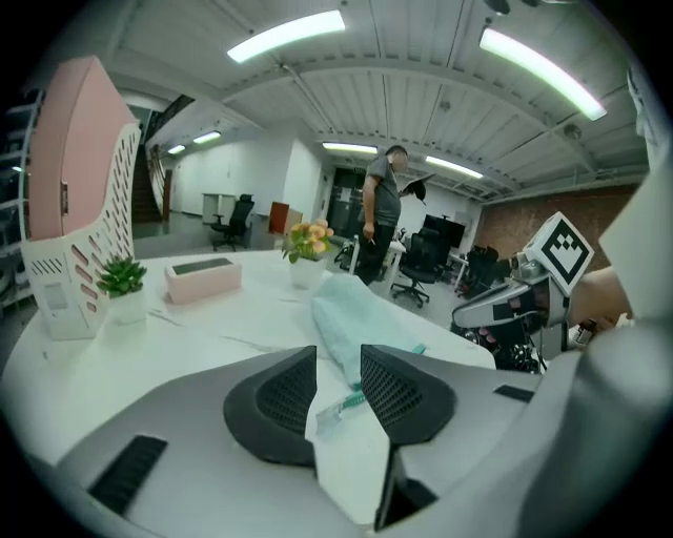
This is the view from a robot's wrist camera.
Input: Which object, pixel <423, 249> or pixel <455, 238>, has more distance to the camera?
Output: Pixel <455, 238> is farther.
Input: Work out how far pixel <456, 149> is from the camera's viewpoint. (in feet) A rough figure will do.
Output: 8 ft from the camera.
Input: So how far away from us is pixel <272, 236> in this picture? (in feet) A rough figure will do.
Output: About 9 ft.
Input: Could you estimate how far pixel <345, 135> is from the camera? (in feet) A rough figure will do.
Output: 10 ft or so.
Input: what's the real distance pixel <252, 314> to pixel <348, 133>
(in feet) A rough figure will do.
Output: Best guess: 14 ft.
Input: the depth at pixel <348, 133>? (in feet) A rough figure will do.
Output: I'd estimate 10 ft.
